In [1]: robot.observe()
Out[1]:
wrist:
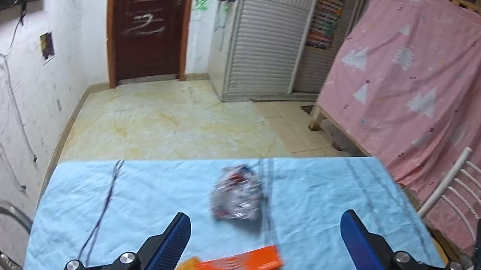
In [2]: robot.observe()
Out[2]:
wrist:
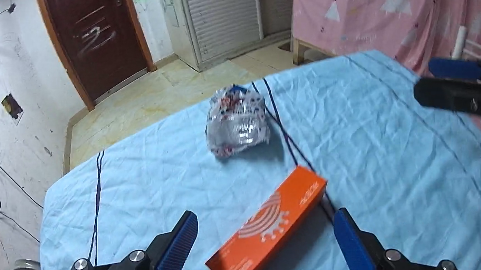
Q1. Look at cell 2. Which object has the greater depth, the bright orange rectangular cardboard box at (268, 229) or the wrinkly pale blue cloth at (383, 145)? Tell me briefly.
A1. It's the wrinkly pale blue cloth.

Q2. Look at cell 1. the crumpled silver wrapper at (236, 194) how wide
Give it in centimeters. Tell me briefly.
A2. 5.9 cm, roughly.

